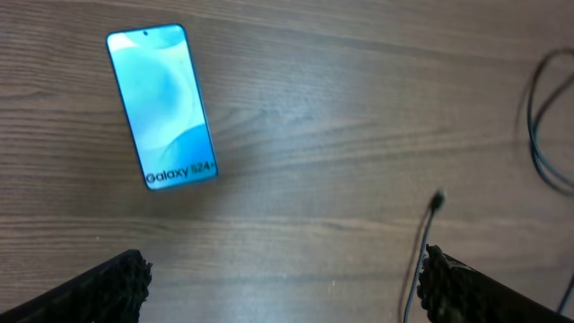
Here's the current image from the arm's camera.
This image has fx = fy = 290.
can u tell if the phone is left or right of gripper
left
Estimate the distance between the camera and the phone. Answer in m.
0.291 m
